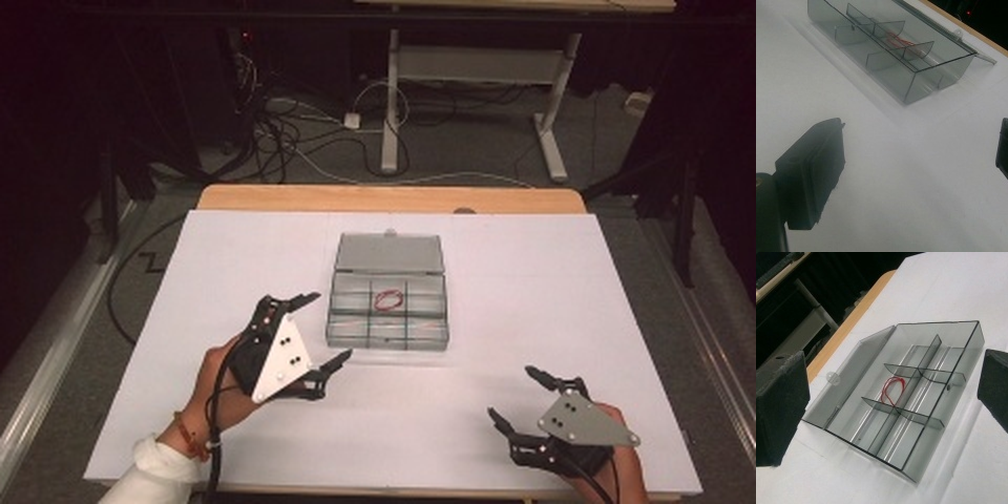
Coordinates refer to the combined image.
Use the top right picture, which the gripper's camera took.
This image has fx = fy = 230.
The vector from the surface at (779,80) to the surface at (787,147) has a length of 8 centimeters.
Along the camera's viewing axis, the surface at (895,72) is 23 centimeters out.
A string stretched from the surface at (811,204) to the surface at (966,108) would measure 23 centimeters.
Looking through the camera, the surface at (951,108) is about 26 centimeters away.
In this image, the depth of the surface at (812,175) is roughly 7 centimeters.
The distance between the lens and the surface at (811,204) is 7 centimeters.
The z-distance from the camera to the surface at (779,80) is 22 centimeters.
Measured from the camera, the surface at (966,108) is 27 centimeters away.
